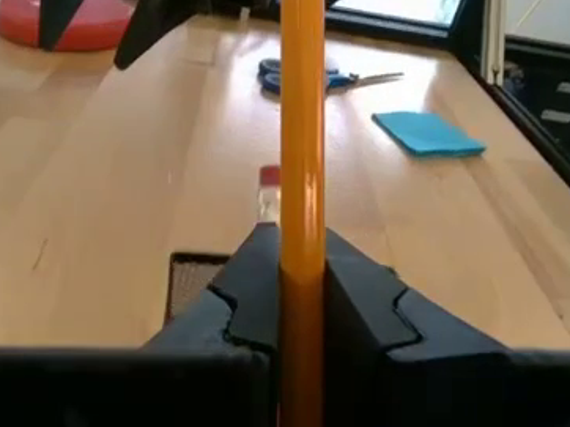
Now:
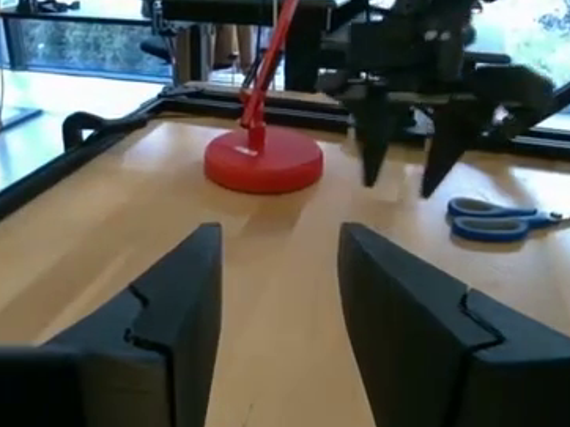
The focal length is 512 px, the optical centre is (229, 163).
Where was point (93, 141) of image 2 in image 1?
out of view
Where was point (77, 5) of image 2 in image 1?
out of view
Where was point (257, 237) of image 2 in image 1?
[56, 91]
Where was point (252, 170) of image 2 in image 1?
hidden
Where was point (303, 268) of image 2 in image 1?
[109, 118]
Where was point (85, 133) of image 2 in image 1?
out of view
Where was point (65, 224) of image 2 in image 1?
out of view
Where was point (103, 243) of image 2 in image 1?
out of view
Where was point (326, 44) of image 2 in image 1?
out of view
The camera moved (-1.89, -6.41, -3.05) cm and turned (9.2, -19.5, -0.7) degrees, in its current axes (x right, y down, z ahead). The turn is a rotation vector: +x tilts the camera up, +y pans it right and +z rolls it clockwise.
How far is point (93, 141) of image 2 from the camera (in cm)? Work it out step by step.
In image 1: out of view, so can't triangulate
Estimated depth ~ 71.6 cm
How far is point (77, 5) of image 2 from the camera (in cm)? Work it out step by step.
In image 1: out of view, so can't triangulate
Estimated depth ~ 242.4 cm
